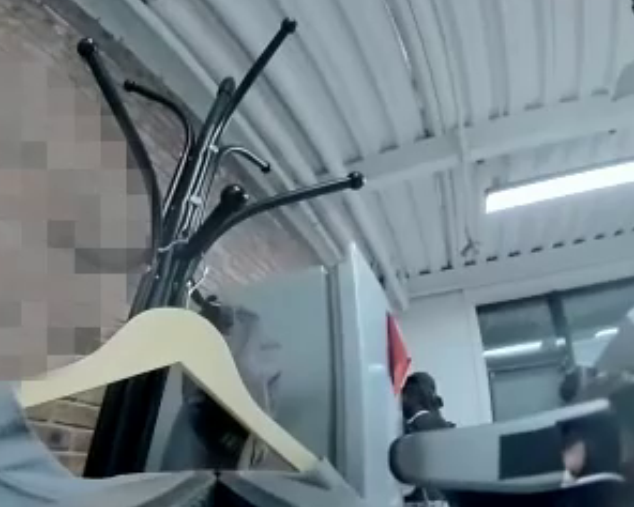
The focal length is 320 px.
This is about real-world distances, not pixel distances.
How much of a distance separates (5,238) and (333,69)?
67.08 inches

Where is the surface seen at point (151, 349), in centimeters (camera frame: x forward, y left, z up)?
(20.1, 11.6, -6.8)

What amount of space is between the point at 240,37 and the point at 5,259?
3.678 feet

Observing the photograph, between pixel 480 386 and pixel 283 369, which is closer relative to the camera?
pixel 283 369

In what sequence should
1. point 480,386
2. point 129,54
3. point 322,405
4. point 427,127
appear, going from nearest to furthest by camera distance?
point 322,405
point 129,54
point 427,127
point 480,386

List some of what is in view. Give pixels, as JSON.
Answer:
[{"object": "hanger", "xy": [163, 343]}]

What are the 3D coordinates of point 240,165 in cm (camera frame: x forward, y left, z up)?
(171.2, 38.7, 48.1)

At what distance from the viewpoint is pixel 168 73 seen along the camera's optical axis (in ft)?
4.102

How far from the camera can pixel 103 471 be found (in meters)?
0.185

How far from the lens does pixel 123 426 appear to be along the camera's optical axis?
0.215 meters

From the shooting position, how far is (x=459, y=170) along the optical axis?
2.307 meters

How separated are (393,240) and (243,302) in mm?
2593

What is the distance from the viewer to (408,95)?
1.875m

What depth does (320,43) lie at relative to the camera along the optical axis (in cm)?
157.5

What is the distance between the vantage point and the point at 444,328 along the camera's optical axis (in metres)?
3.426

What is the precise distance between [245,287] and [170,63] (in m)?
1.150

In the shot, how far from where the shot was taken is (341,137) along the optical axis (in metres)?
2.081

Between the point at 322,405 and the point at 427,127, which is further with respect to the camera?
the point at 427,127
